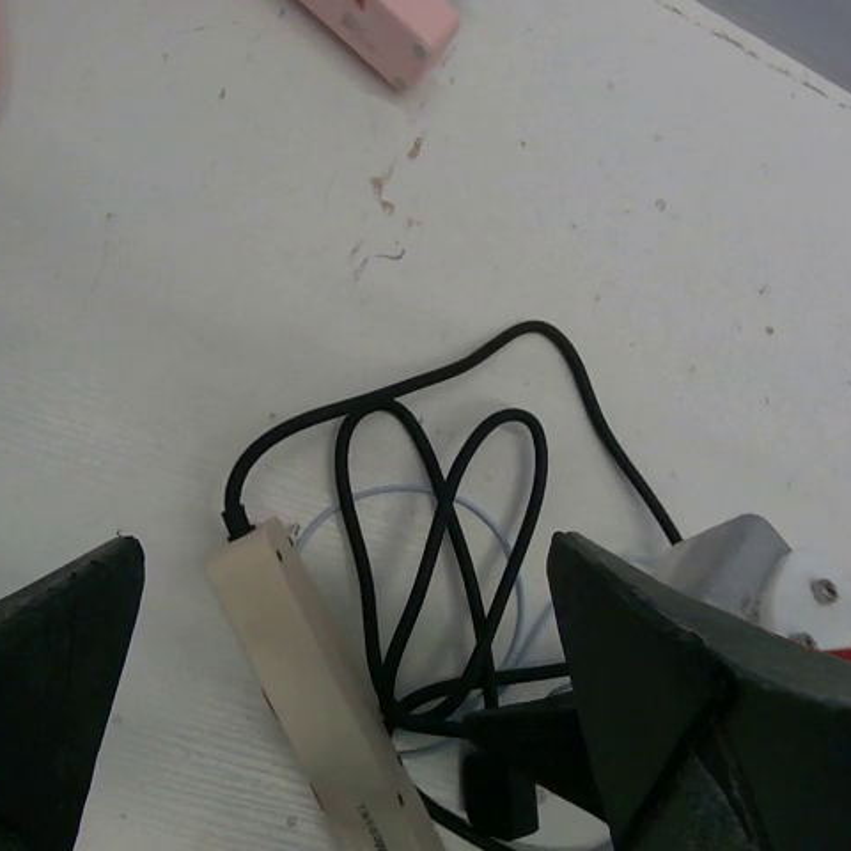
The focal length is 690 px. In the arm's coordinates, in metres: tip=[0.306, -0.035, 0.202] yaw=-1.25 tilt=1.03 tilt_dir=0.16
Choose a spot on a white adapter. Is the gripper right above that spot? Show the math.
White adapter: at (325, 708)
Going straight down, the gripper lands at: (269, 545)
Gap right in the image: about 0.024 m
Gap up in the image: about -0.065 m
Image right, in the arm's axes = (cos(yaw), sin(yaw)) = (cos(-1.25), sin(-1.25)) = (0.315, -0.949)
Image up, in the arm's axes = (-sin(yaw), cos(yaw)) = (0.949, 0.315)
Move = gap right * image right + gap up * image up = 0.024 * (0.315, -0.949) + (-0.065) * (0.949, 0.315) = (-0.054, -0.043) m
Goal = tip + move = (0.306, -0.035) + (-0.054, -0.043) = (0.252, -0.078) m
Distance to move = sqrt((-0.054)^2 + (-0.043)^2) = 0.069 m
Lined up (within 0.02 m)? 0.069 >= 0.02, so no
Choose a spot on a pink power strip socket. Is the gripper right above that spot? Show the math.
Pink power strip socket: at (399, 36)
Going straight down, the gripper lands at: (269, 545)
Gap right in the image: about 0.058 m
Gap up in the image: about 0.254 m
Image right, in the arm's axes = (cos(yaw), sin(yaw)) = (cos(-1.25), sin(-1.25)) = (0.315, -0.949)
Image up, in the arm's axes = (-sin(yaw), cos(yaw)) = (0.949, 0.315)
Move = gap right * image right + gap up * image up = 0.058 * (0.315, -0.949) + 0.254 * (0.949, 0.315) = (0.259, 0.025) m
Goal = tip + move = (0.306, -0.035) + (0.259, 0.025) = (0.565, -0.010) m
Distance to move = sqrt(0.259^2 + 0.025^2) = 0.260 m
Lined up (within 0.02 m)? 0.260 >= 0.02, so no
